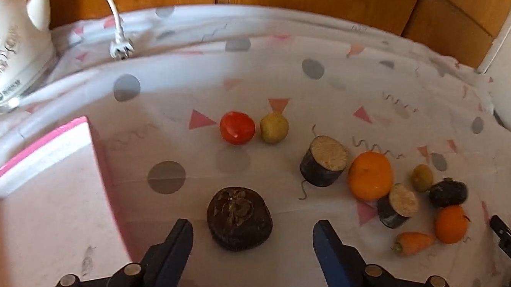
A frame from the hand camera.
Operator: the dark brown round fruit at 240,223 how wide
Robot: I'd put it at 0.039m.
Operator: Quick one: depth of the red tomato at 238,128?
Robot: Depth: 0.185m.
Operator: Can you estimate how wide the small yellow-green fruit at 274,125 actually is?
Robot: Probably around 0.024m.
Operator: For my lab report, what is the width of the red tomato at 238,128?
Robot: 0.029m wide.
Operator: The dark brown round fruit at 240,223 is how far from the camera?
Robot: It's 0.140m away.
